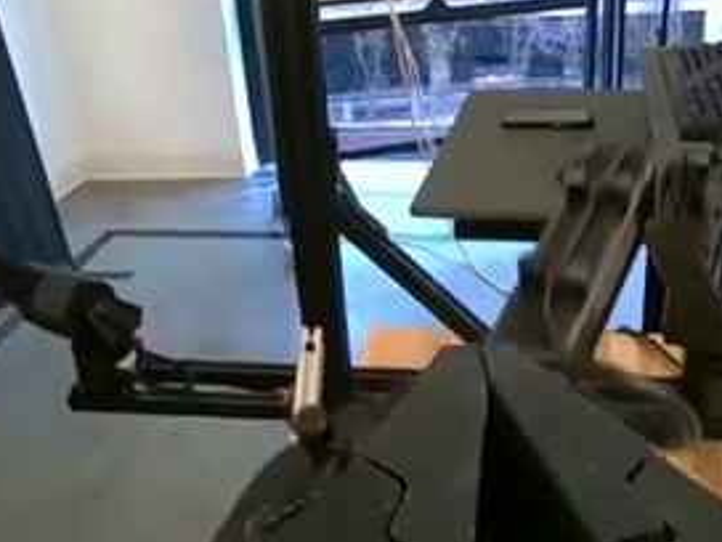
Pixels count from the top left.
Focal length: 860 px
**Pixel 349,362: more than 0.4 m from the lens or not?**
Yes

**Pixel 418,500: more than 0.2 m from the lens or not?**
No

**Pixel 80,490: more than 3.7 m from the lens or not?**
No

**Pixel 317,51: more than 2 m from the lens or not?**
No

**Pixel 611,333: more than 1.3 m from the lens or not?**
No

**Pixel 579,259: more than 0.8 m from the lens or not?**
No

